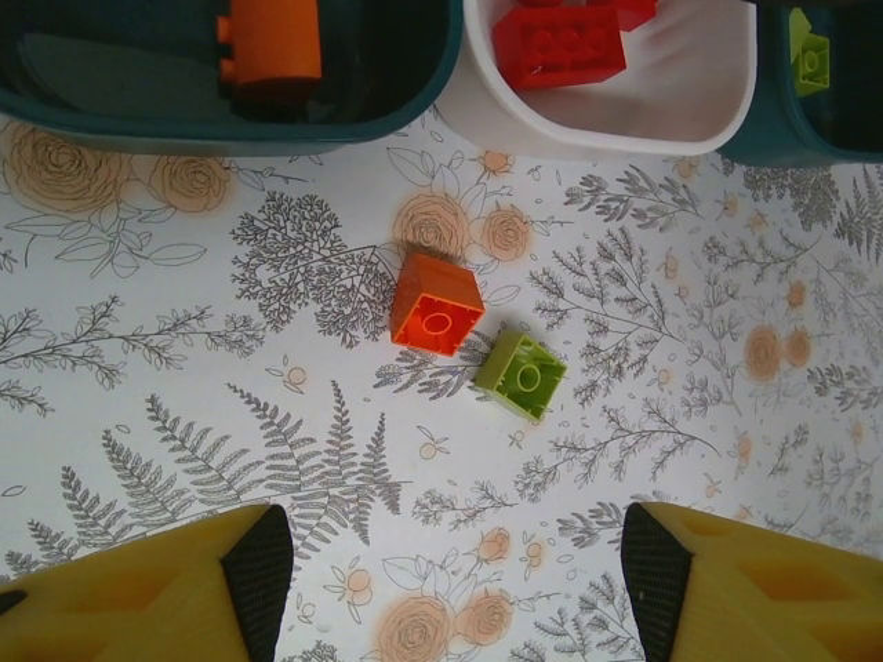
What's the forward offset of the light green brick at (x=520, y=374) from the fingertips along the tool axis? Use cm. Round it.

16 centimetres.

how far is the orange brick at (x=438, y=298) in front of gripper along the direction its pointing
Use cm. Round it.

14 centimetres.

do i go right to grab the floral table cover at (x=209, y=415)?

No.

Along the gripper's forward direction, how far do the fingertips have left to the floral table cover at (x=209, y=415)? Use cm. Round it.

11 centimetres.

In which direction and by how much should the end effector translate sideways to align with the light green brick at (x=520, y=374)? Use cm. Round it.

Right 3 centimetres.

